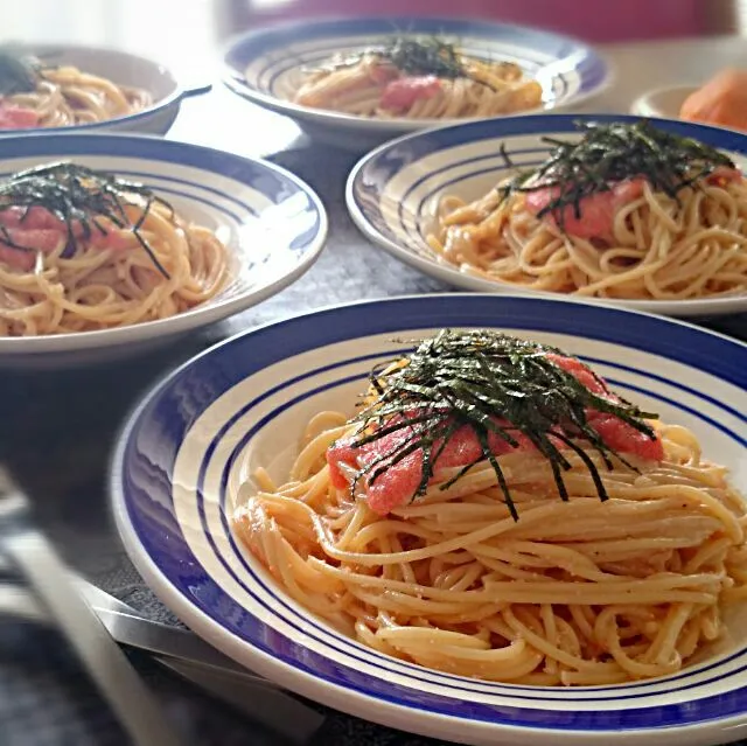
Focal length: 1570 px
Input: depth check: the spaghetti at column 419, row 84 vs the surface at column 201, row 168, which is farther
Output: spaghetti at column 419, row 84
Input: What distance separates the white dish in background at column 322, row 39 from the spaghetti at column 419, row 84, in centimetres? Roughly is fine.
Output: 16
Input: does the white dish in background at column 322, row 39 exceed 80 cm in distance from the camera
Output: yes
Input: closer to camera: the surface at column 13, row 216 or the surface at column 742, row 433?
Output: surface at column 742, row 433
